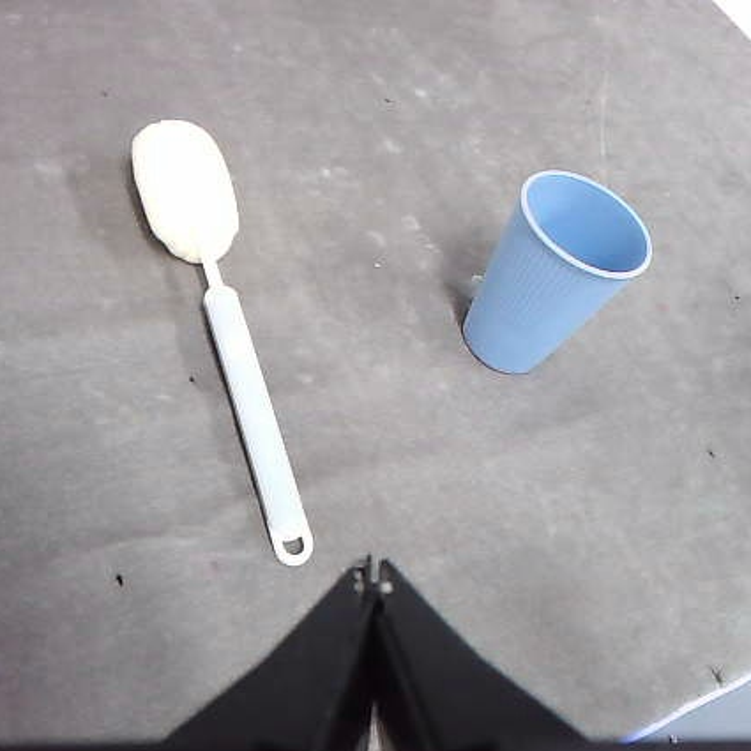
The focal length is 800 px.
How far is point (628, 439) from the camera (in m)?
0.524
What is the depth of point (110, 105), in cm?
53.3
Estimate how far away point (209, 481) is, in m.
0.403
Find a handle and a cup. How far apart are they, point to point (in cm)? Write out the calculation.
Handle: pixel (290, 531), depth ≈ 39.5 cm
Cup: pixel (545, 281), depth ≈ 42.2 cm
Difference across the image ≈ 18.3 cm
Depth difference = 42.2 − 39.5 = 2.7 cm
Total distance = √(difference across the image² + depth difference²) = √(18.3² + 2.7²) = 18.5 cm
